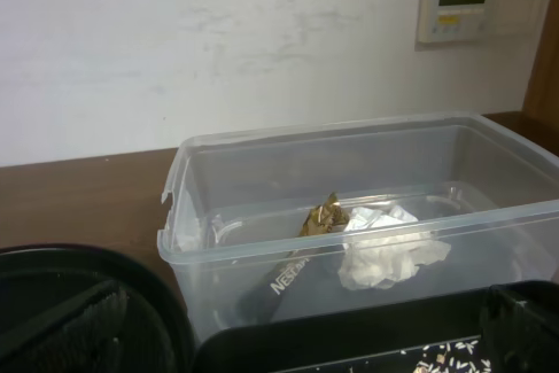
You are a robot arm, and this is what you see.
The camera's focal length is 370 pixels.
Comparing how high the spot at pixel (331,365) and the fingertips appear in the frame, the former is lower.
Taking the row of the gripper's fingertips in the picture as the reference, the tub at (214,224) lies above it.
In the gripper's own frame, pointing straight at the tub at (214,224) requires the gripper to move down.
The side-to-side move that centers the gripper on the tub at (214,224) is 96 millimeters left.
